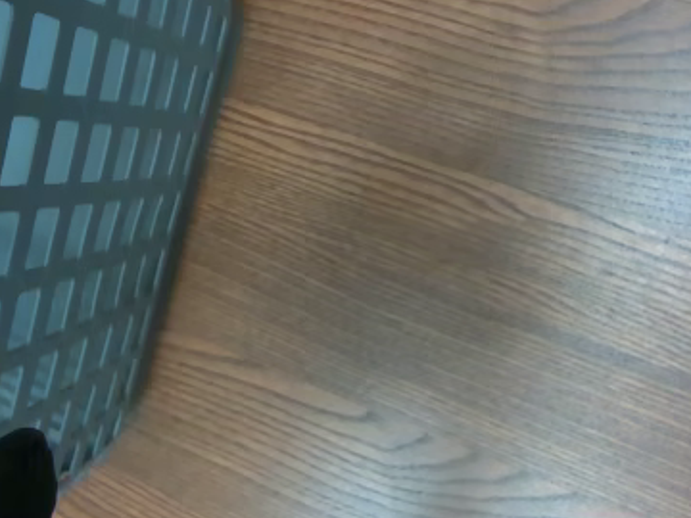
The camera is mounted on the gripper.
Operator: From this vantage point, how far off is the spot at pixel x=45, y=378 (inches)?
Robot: 12.2 in
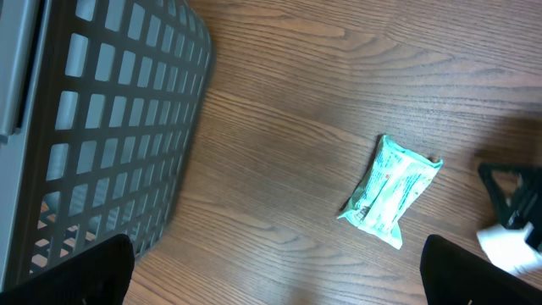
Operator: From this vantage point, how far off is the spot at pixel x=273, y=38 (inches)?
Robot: 14.8 in
